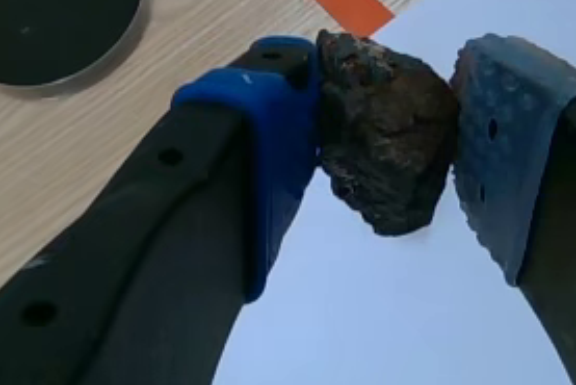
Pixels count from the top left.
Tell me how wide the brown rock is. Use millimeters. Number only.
23
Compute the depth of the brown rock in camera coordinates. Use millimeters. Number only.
138
